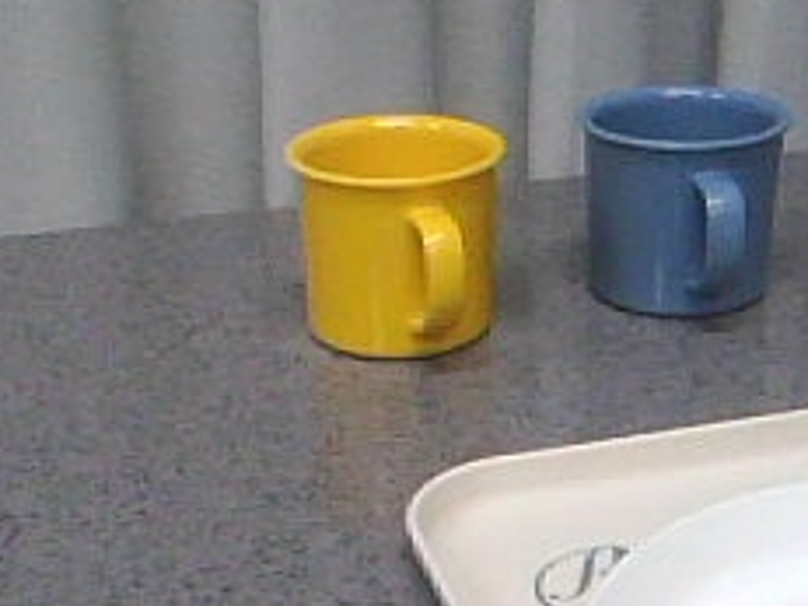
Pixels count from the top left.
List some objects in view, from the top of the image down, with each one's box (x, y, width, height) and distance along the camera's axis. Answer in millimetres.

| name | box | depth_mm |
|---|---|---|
| blue mug | [584, 88, 210, 227] | 608 |
| yellow mug | [287, 116, 220, 241] | 581 |

